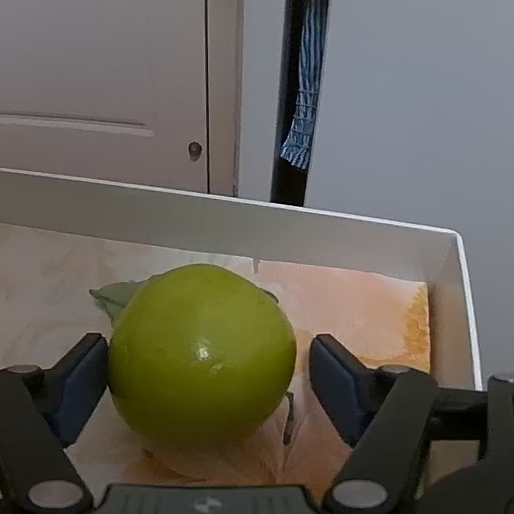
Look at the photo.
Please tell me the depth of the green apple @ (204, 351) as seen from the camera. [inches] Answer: 4.6
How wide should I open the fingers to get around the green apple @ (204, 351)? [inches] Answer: 1.8
